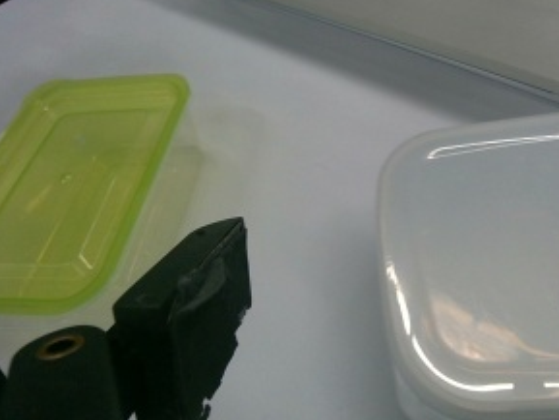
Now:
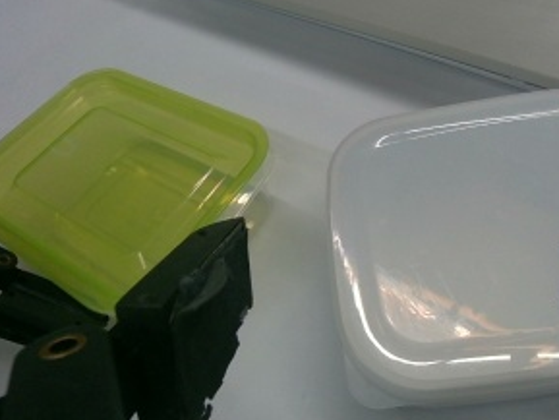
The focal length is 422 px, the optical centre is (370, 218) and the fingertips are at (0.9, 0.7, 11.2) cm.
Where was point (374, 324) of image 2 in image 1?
[427, 340]
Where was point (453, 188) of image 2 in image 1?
[506, 205]
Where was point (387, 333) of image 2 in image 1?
[442, 351]
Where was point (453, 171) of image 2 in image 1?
[506, 187]
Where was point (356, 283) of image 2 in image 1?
[408, 297]
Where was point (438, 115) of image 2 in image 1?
[490, 129]
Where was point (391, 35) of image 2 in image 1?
[432, 46]
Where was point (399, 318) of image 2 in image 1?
[453, 335]
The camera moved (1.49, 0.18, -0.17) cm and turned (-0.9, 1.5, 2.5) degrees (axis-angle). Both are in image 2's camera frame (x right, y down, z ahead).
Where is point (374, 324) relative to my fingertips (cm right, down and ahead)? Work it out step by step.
Match in image 1: (427, 340)
Lens distortion: small
Without the rotation = (427, 340) rotated by (0.9, -1.5, -2.5) degrees = (421, 330)
Disparity in x = 421 − 374 = 47 px
Pixels from centre = 421 − 370 = 51 px
Depth = (focal length × move right − pixels from centre × move ahead) / disparity = (422 × 1.49 − 51 × (-0.17)) / 47 = (628.78 − (-8.67)) / 47 = 637.45 / 47 = 13.6 cm
Right of the camera = (x − centre x) × depth / focal length = (374 − 370) × 13.6 / 422 = 0.1 cm
Down from the camera = (y − centre y) × depth / focal length = (324 − 218) × 13.6 / 422 = 3.4 cm
Offset = (right, down, depth) − fingertips = (0.1, 3.4, 13.6) − (0.9, 0.7, 11.2) = (-0.8, 2.7, 2.4) cm
Between the fingers? no
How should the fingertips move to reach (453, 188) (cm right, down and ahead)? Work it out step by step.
Match in image 1: (506, 205)
Lens distortion: small
Without the rotation = (506, 205) rotated by (0.9, -1.5, -2.5) degrees = (493, 193)
Disparity in x = 493 − 453 = 40 px
Pixels from centre = 493 − 370 = 123 px
Depth = (focal length × move right − pixels from centre × move ahead) / disparity = (422 × 1.49 − 123 × (-0.17)) / 40 = (628.78 − (-20.91)) / 40 = 649.69 / 40 = 16.2 cm
Right of the camera = (x − centre x) × depth / focal length = (453 − 370) × 16.2 / 422 = 3.2 cm
Down from the camera = (y − centre y) × depth / focal length = (188 − 218) × 16.2 / 422 = -1.2 cm
Offset = (right, down, depth) − fingertips = (3.2, -1.2, 16.2) − (0.9, 0.7, 11.2) = (2.3, -1.9, 5.0) cm
Between the fingers? no
